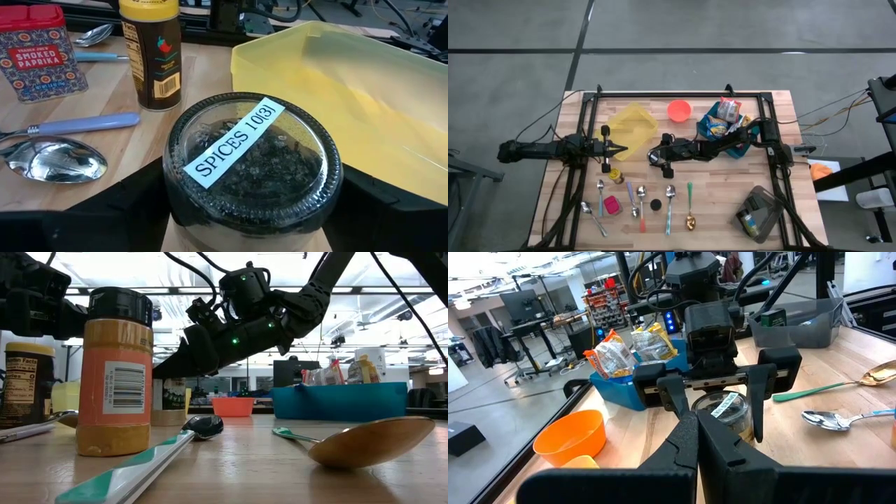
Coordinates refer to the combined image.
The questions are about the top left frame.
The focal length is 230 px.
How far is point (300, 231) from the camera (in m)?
0.06
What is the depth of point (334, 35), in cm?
31.6
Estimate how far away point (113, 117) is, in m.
0.22
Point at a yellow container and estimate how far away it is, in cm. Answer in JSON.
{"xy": [364, 98], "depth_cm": 30.6}
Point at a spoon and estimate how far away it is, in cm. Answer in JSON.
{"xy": [57, 160], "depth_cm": 17.3}
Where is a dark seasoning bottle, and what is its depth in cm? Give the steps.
Location: (150, 51)
Edges: (129, 56), (180, 53)
Size in the image = √((180 - 129)² + (56 - 53)²) = 51 px
Real size ≈ 4.9 cm
Depth = focal length · real size / size in the image = 230 · 4.9 / 51 = 22.1 cm
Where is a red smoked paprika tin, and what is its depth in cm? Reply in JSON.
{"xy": [43, 60], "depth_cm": 21.9}
